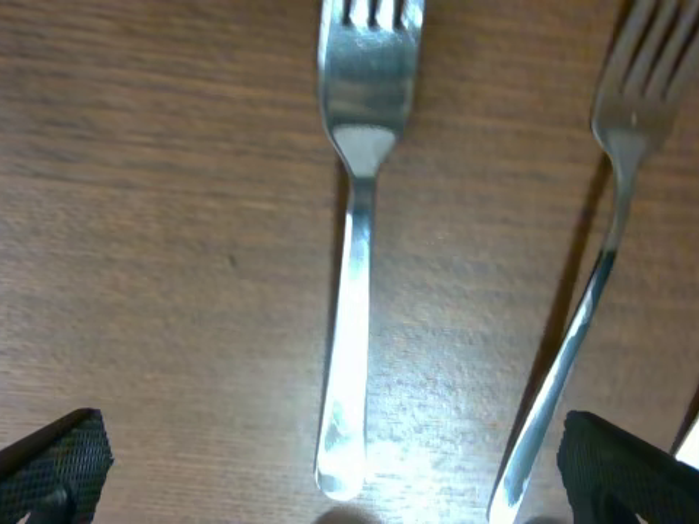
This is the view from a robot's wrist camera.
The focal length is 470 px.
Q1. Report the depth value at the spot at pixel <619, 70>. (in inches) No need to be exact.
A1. It's 5 inches away.

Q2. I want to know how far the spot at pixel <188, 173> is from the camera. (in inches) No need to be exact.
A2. About 5 inches from the camera.

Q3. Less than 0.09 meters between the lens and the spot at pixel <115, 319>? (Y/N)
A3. N.

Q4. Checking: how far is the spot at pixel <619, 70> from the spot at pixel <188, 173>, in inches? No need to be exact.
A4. I'd say 5 inches.

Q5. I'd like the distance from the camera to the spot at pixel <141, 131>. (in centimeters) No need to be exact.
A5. 13 centimeters or so.

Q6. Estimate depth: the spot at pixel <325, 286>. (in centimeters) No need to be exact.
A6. 15 centimeters, roughly.

